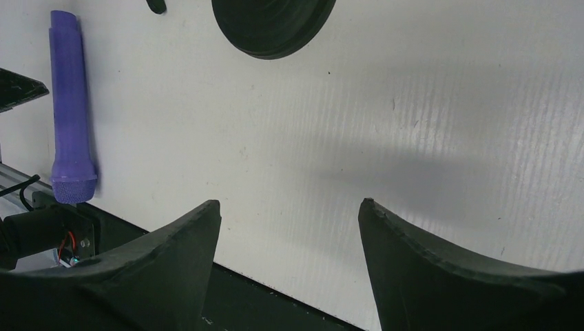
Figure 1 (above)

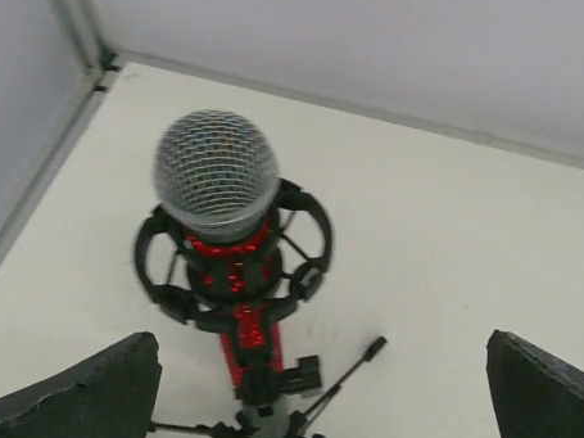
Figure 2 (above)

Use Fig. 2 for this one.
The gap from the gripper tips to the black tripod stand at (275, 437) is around 8.0 inches.
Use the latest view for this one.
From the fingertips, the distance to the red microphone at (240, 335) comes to 6.1 inches.
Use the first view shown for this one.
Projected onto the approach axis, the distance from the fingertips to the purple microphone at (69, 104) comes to 8.2 inches.
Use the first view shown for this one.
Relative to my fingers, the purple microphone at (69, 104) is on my left.
